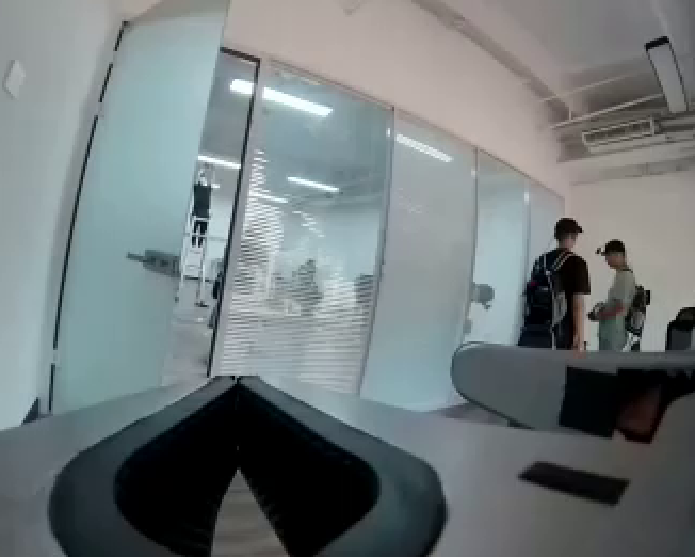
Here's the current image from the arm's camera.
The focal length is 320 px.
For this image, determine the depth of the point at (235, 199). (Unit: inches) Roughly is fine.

67 in

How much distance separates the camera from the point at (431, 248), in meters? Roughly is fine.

2.71 m

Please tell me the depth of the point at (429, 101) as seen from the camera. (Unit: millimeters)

2549 mm

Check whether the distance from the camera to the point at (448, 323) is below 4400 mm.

yes

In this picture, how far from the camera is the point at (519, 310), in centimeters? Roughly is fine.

375 cm

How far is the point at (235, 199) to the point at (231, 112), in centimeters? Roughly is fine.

53 cm

